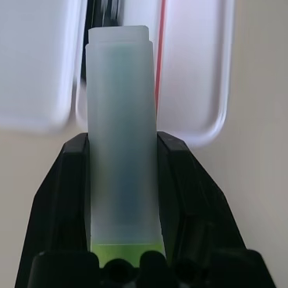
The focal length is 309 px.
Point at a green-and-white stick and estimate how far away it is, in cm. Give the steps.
Position in the image: (122, 108)
Opposite edges: (90, 147), (156, 144)
Apparent span = sqrt((156 - 90)^2 + (147 - 144)^2) = 66 px
Physical span: about 2.3 cm
Distance from the camera = focal length * physical span / apparent span = 309 * 2.3 / 66 = 10.8 cm
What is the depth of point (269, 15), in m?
0.17
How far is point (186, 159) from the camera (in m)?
0.10
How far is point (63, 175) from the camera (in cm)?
8.9
